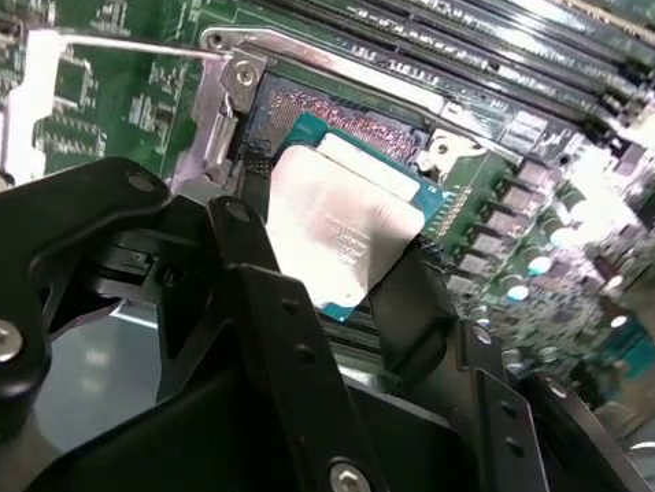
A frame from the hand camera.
(1) At what distance from the camera does the cpu at (337, 225) appear?
Solution: 15 cm
(2) Give an estimate of the distance between the cpu at (337, 225) and the spot at (228, 292).
Solution: 6 cm
(3) Checking: how far is the spot at (604, 355) from my camera right now?
Solution: 25 cm
(4) nearer the camera? the spot at (292, 468) or the spot at (228, 292)
Solution: the spot at (292, 468)
(5) What's the distance to the spot at (150, 324) from the camera position?
Solution: 23 cm
(6) How long would a straight line from the spot at (187, 115) to the spot at (604, 355) be?
Solution: 21 cm
